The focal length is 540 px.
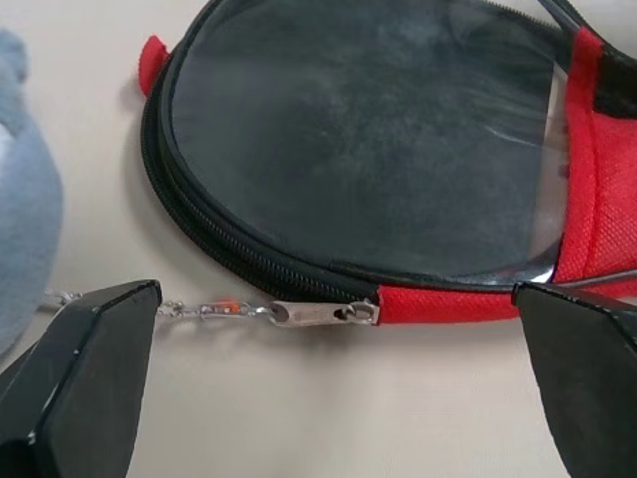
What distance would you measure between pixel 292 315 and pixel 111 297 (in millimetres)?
98

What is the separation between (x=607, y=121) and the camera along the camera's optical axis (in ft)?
0.708

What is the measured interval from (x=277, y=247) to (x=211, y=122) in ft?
0.190

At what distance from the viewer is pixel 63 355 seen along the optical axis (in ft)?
0.215

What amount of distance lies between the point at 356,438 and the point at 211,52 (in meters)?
0.150

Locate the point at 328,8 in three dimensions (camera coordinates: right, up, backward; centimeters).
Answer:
(0.4, 9.6, -22.9)

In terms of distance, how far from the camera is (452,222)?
179mm

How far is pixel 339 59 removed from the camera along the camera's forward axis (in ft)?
0.711

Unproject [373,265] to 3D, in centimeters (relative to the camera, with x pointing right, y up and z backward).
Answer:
(1.7, -0.8, -16.9)

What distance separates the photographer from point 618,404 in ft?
0.239

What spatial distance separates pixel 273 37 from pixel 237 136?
50 mm

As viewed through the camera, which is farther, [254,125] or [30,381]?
[254,125]

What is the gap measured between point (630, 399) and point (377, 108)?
6.03 inches

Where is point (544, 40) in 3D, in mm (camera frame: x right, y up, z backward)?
(97, 86, -238)

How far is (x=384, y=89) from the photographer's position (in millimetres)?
211

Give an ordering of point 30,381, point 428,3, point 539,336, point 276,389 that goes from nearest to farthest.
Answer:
point 30,381
point 539,336
point 276,389
point 428,3

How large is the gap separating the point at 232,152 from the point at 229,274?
0.144 ft

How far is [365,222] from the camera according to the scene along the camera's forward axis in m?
0.176

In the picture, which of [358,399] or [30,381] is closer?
[30,381]

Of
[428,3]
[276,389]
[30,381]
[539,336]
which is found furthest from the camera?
[428,3]

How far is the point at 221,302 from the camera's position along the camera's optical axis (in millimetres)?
185

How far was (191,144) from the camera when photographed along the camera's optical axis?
0.639ft

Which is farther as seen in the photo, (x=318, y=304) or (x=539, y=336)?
(x=318, y=304)
